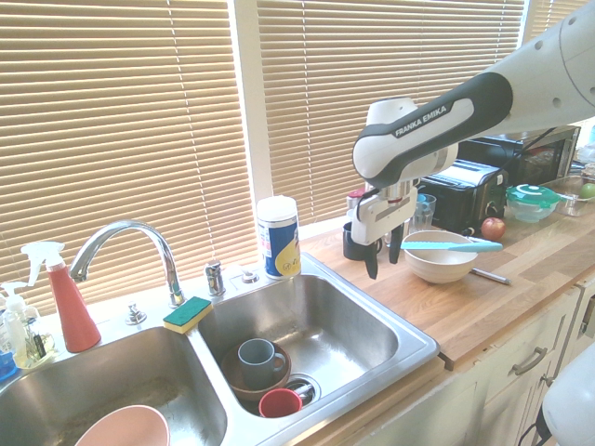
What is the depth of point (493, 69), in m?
0.423
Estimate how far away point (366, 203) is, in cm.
68.4
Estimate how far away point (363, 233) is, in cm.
68.4
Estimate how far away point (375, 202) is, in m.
0.686
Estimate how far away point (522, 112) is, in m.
0.411
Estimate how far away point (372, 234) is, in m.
0.698
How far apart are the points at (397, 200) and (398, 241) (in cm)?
12.3
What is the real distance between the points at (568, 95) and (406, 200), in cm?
41.1
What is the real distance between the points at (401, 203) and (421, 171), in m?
0.179
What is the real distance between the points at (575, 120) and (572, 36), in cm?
9.1
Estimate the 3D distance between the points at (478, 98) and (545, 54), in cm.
7.1
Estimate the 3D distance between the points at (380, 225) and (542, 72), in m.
0.378
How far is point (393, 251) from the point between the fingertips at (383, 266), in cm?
4.5
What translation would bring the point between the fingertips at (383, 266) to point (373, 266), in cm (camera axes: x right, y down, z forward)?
-3.2, -0.5, -4.7
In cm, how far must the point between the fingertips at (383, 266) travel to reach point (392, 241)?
6.0
